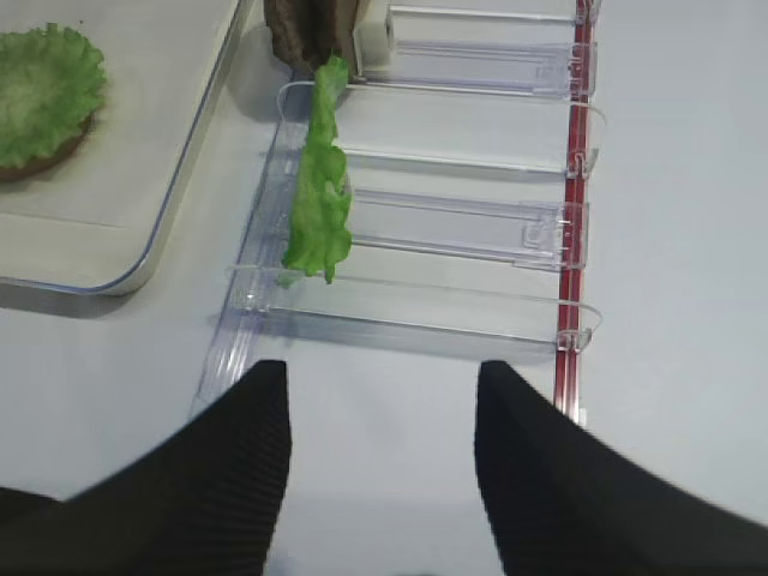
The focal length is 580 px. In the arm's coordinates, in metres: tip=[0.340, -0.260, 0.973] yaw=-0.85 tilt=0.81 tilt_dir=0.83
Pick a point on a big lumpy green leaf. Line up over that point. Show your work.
Big lumpy green leaf: at (52, 66)
Spot straight below the gripper: (424, 470)
Offset right in the picture ≈ -0.231 m
Offset up in the picture ≈ 0.246 m
Picture right, in the arm's axes = (cos(yaw), sin(yaw)) = (cos(-0.85), sin(-0.85)) = (0.660, -0.751)
Picture up, in the arm's axes = (-sin(yaw), cos(yaw)) = (0.751, 0.660)
Move = offset right × picture right + offset up × picture up = -0.231 × (0.660, -0.751) + 0.246 × (0.751, 0.660) = (0.032, 0.336) m
New position = tip + move = (0.340, -0.260) + (0.032, 0.336) = (0.372, 0.076) m
Distance to move = √(0.032² + 0.336²) = 0.338 m
Lined up already (within 0.02 m)? 0.338 ≥ 0.02, so no
